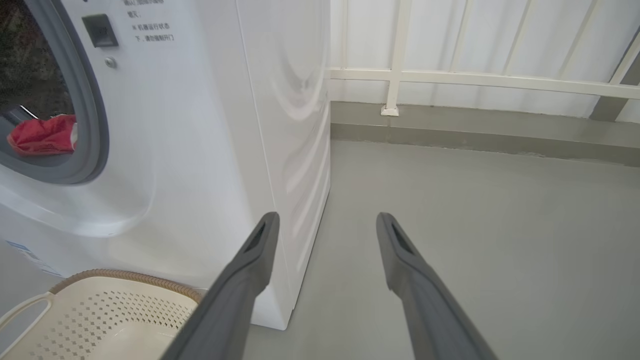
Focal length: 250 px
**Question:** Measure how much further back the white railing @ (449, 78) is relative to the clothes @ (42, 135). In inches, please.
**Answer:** 24.9 in

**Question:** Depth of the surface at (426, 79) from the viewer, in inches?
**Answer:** 39.0 in

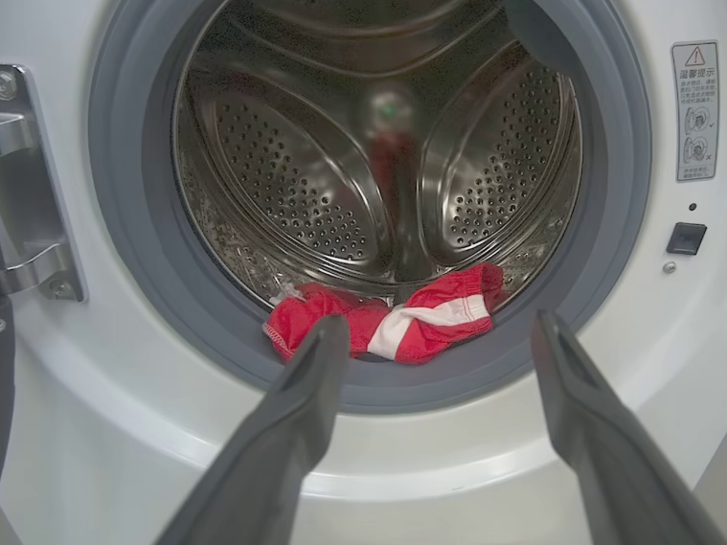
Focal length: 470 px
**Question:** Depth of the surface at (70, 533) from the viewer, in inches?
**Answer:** 16.7 in

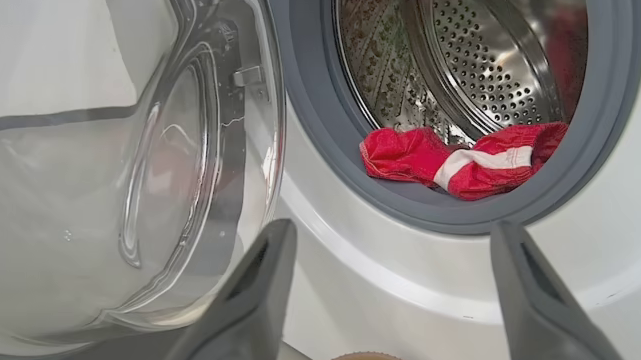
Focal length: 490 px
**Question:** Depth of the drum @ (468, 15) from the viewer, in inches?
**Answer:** 29.3 in

